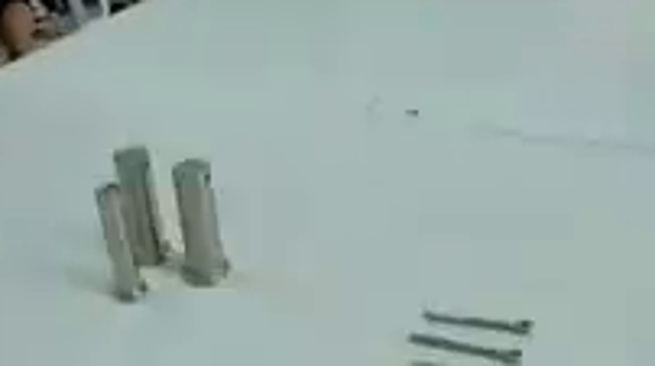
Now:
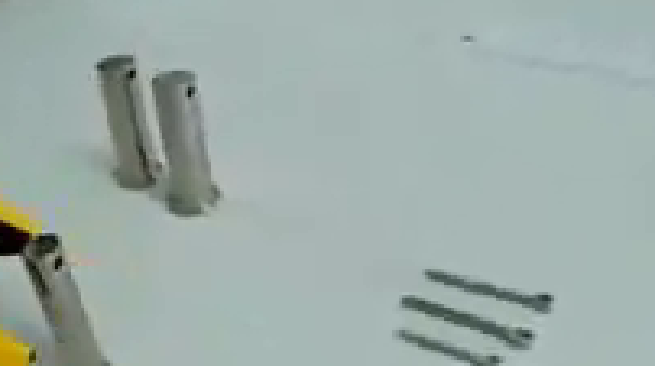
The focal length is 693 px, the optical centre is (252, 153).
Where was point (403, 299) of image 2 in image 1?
[409, 336]
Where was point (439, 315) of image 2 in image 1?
[440, 347]
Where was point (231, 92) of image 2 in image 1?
[224, 173]
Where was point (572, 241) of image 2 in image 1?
[535, 279]
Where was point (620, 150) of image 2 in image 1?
[563, 201]
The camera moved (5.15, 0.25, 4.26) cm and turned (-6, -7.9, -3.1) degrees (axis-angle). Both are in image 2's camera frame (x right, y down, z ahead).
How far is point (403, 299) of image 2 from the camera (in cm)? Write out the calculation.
In image 1: (409, 336)
Lens distortion: too large to triangulate
Depth by eye ≈ 25.7 cm
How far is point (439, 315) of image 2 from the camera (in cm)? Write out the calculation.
In image 1: (440, 347)
Lens distortion: too large to triangulate
Depth by eye ≈ 24.7 cm
